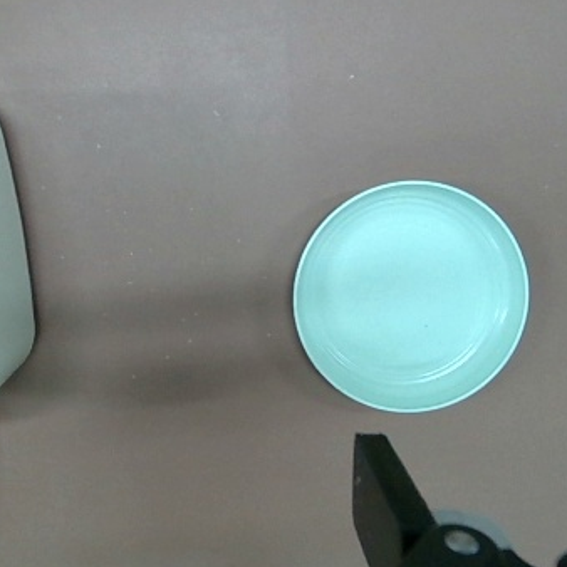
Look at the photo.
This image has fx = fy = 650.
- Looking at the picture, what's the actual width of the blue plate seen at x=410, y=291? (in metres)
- I'd put it at 0.199 metres.
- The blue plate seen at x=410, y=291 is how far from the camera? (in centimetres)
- Looks like 56.4 centimetres.
